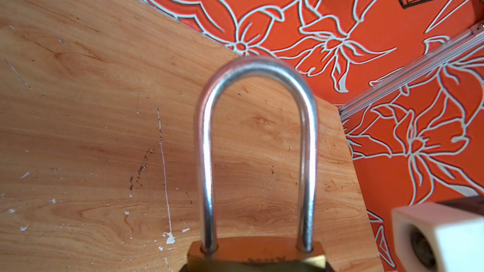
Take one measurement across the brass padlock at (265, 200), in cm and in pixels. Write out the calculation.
Real size ~ 4.5 cm
Opposite edges: (200, 200), (314, 200)
Apparent size = 314 - 200 = 114 px
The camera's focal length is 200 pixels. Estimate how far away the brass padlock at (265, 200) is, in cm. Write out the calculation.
Depth = focal length * real size / apparent size = 200 * 4.5 / 114 = 7.9 cm
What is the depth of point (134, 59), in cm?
30.1
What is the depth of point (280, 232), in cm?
36.0
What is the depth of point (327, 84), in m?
0.631
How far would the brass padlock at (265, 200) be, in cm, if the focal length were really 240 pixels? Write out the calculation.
Depth = focal length * real size / apparent size = 240 * 4.5 / 114 = 9.5 cm
